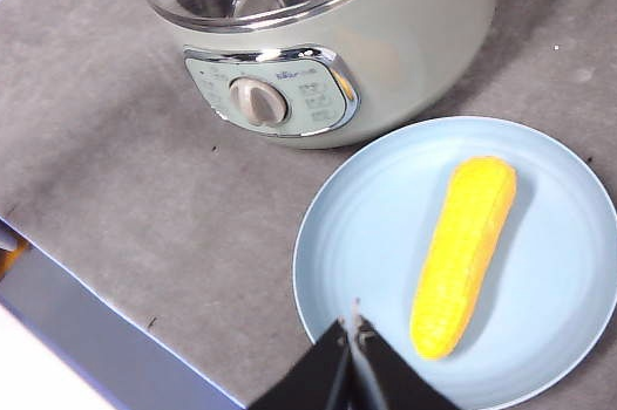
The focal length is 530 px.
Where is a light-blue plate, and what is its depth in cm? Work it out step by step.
Position in the image: (549, 292)
Edge pixels: (322, 188), (608, 320)
Size in the image = sqrt((608 - 322)^2 + (320 - 188)^2) = 315 px
Real size ≈ 19.8 cm
Depth = focal length * real size / size in the image = 530 * 19.8 / 315 = 33.3 cm
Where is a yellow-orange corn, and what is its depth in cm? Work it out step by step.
Position in the image: (481, 189)
Edge pixels: (425, 358), (492, 158)
Size in the image = sqrt((492 - 425)^2 + (358 - 158)^2) = 211 px
Real size ≈ 12.9 cm
Depth = focal length * real size / size in the image = 530 * 12.9 / 211 = 32.4 cm
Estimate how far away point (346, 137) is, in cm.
38.4
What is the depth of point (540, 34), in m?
0.41
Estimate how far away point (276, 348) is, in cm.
35.6
